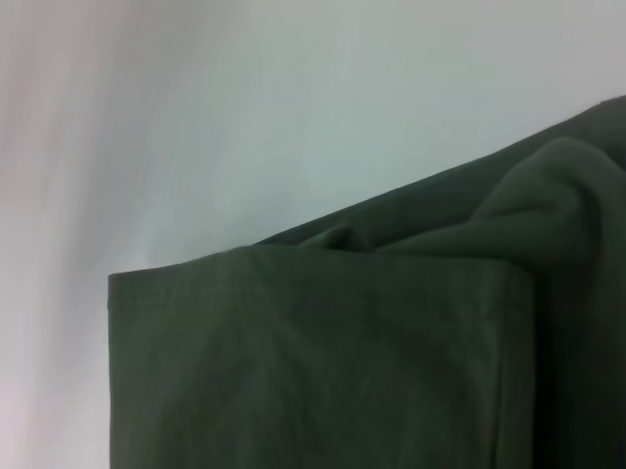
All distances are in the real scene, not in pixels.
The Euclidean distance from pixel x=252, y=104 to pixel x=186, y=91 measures 6.3 centimeters.
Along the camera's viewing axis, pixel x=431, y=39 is 28.2 centimeters out.
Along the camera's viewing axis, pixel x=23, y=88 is 53.2 centimeters out.
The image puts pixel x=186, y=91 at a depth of 38.6 centimeters.
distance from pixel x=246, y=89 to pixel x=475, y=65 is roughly 14.2 centimeters
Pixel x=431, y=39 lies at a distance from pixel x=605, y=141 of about 9.8 centimeters.
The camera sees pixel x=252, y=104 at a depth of 34.7 centimeters.
